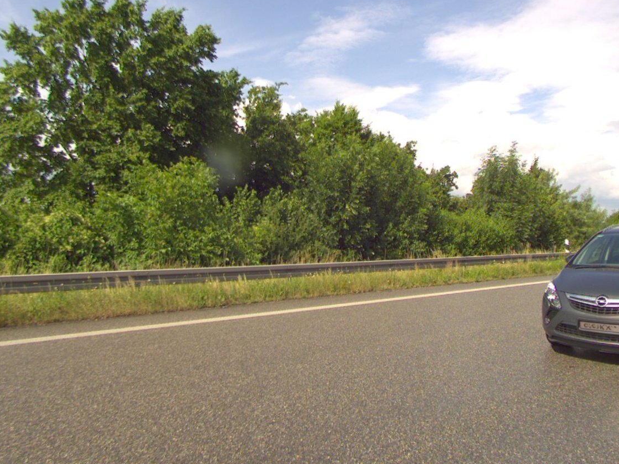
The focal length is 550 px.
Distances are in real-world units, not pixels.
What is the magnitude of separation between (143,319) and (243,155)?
12.4 m

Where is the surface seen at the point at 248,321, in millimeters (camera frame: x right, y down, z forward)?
(-1029, 1433, 9171)

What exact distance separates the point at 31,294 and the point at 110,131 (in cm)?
991

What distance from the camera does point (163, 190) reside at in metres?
13.7

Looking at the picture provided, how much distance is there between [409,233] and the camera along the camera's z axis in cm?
2124

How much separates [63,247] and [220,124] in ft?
32.4

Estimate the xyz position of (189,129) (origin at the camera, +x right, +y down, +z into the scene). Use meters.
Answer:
(-4.09, -3.38, 18.59)

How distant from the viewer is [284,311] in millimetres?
10387

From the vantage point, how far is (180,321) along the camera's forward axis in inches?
359

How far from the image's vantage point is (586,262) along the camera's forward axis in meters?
7.42

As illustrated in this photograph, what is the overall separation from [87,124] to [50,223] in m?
6.79

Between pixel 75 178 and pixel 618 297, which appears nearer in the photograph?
pixel 618 297

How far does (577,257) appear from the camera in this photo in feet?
25.6

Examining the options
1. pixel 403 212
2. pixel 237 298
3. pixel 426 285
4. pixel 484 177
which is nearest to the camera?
pixel 237 298

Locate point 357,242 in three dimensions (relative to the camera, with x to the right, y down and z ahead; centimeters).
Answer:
(169, 37, 1956)

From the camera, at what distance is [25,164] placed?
751 inches

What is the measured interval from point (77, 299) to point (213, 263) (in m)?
4.74

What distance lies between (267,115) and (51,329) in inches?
584

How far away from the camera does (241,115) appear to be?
25150 millimetres

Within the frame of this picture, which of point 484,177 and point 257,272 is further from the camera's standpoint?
point 484,177

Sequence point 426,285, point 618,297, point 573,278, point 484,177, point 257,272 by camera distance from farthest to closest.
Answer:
1. point 484,177
2. point 426,285
3. point 257,272
4. point 573,278
5. point 618,297

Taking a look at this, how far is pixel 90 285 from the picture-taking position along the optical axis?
10070mm
